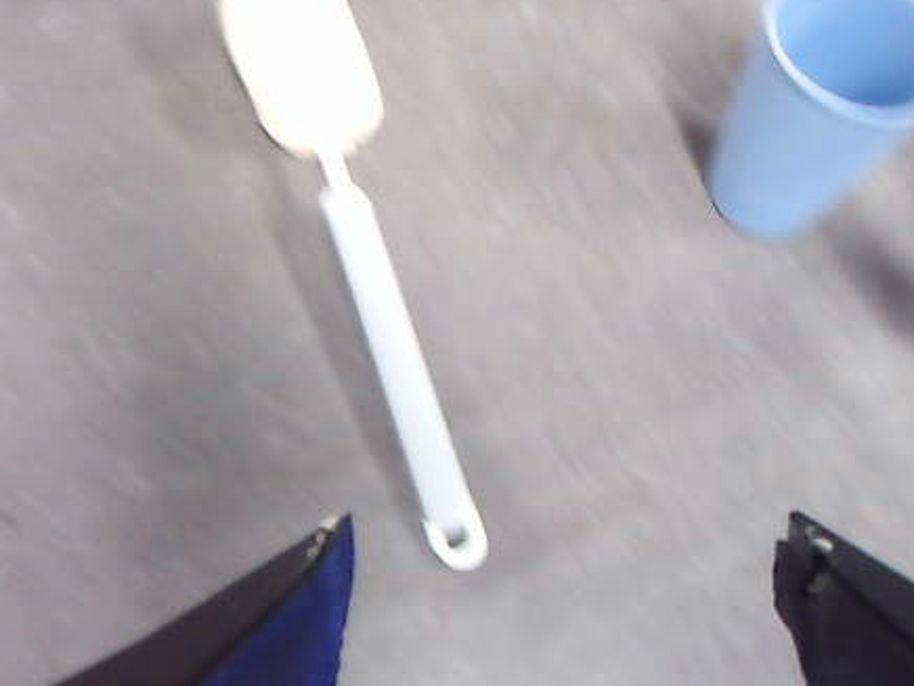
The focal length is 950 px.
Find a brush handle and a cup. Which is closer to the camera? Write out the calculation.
Brush handle: at (453, 523), depth ≈ 36.5 cm
Cup: at (854, 66), depth ≈ 43.7 cm
Compare the depths: 36.5 < 43.7
Closer: brush handle
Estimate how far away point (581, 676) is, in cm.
35.7
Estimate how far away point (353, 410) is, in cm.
38.6
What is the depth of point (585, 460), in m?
0.40
